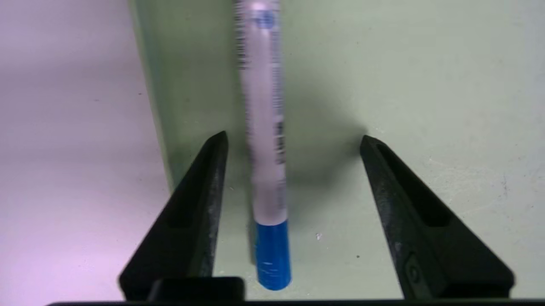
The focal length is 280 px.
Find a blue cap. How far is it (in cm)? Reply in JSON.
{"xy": [271, 243], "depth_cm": 12.8}
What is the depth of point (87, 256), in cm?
14.5
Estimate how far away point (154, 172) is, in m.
0.128
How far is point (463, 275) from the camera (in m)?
0.067
